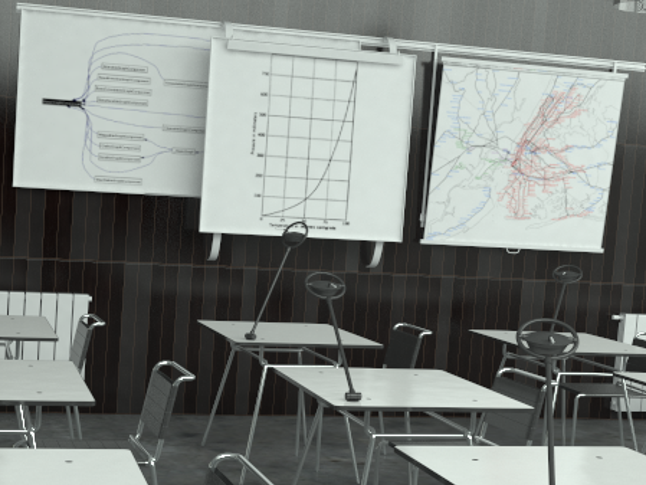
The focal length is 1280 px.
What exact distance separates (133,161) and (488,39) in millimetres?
2279

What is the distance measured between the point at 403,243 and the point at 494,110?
960 millimetres

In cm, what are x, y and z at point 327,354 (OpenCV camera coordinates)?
(3, 67, 760)

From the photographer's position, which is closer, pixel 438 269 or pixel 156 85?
pixel 156 85

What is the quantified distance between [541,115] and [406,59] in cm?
94

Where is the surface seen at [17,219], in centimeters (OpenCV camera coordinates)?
(-169, -13, 708)

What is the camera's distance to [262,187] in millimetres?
7205

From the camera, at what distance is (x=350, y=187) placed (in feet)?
24.1

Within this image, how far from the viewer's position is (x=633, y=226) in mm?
8083

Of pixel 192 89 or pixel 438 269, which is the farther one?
pixel 438 269

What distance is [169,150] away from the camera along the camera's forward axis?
724 cm

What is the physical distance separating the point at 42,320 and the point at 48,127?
1.43 meters

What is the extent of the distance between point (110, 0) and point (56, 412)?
7.64ft

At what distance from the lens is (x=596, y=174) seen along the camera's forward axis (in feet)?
25.8

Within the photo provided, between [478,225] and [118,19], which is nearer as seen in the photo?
[118,19]

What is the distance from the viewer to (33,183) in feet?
23.1

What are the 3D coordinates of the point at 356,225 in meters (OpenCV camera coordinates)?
(0.19, -0.10, 7.36)

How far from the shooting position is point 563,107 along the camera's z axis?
7753 mm

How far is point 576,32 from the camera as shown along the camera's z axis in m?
7.93

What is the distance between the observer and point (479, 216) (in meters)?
7.72

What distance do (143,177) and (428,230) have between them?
172cm
